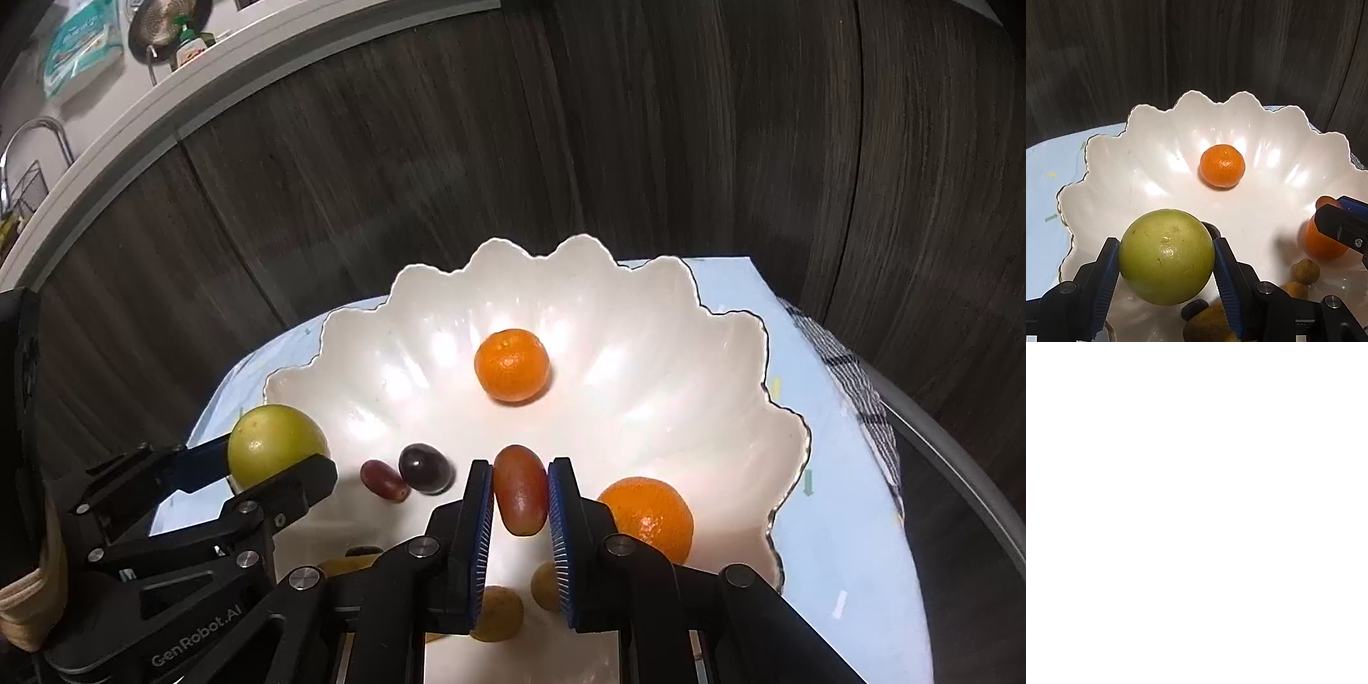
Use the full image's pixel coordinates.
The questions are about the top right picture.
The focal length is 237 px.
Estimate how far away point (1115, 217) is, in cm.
19.6
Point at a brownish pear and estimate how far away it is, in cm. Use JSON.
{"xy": [1217, 337], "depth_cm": 11.3}
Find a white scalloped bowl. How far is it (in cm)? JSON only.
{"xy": [1131, 166], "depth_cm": 22.4}
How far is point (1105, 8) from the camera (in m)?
0.32
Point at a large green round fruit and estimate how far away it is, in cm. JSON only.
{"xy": [1166, 255], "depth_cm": 9.1}
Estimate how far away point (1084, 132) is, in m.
0.32
